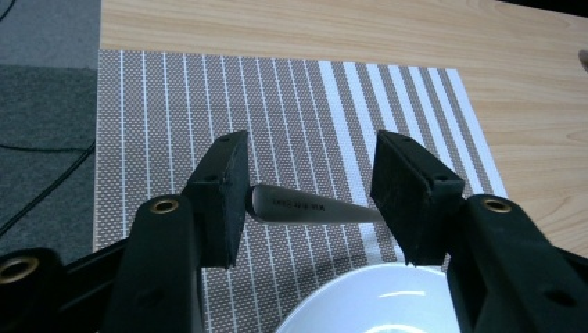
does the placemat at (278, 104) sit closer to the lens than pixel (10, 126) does yes
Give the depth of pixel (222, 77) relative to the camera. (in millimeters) Depth: 214 millimeters.
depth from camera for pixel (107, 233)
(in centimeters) Close to 16.0 centimeters.
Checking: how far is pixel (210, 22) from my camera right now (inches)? That's 8.9 inches.
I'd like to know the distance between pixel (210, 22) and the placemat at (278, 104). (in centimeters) 8.2 centimeters
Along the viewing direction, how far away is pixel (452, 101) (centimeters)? Close to 27.8 centimeters.
